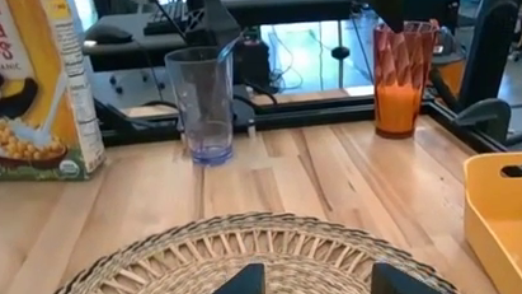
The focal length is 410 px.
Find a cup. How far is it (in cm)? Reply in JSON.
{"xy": [201, 70], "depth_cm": 51.1}
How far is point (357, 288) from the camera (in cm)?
35.8
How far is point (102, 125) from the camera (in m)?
0.630
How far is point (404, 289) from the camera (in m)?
0.087
